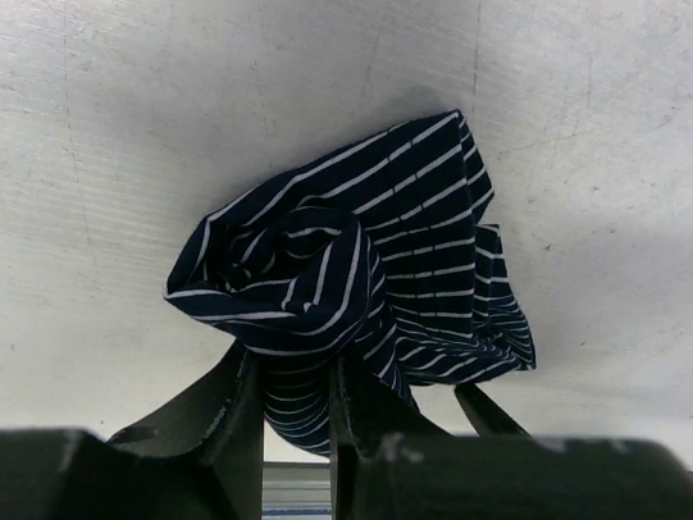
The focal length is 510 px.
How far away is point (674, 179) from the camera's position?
0.484 feet

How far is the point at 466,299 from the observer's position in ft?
0.443

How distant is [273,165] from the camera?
123 mm

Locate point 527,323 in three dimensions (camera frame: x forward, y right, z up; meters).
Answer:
(0.181, 0.064, -0.023)

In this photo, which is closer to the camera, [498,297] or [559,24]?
[559,24]

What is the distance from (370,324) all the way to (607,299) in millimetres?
108

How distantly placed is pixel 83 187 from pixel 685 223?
177mm

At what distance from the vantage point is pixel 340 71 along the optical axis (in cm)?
10.6

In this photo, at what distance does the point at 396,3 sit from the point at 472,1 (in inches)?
0.59

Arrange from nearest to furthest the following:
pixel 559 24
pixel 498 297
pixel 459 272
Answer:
pixel 559 24, pixel 459 272, pixel 498 297

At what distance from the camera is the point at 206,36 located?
0.097 m

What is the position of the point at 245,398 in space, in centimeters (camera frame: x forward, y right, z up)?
(9.1, -1.9, -2.5)

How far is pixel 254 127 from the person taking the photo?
114mm

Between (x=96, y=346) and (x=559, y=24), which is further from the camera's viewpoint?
(x=96, y=346)

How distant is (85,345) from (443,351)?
0.123 meters

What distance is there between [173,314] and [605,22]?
0.140 meters

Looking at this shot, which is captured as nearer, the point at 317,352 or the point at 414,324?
the point at 317,352

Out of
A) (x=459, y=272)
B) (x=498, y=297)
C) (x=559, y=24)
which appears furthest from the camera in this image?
(x=498, y=297)

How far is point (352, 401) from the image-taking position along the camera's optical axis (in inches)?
3.45

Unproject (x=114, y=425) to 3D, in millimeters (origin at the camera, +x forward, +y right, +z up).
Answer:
(219, -105, -75)

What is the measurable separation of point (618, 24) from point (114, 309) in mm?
153

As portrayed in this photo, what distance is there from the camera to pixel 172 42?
9.6 centimetres

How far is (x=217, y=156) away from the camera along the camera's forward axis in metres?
0.118
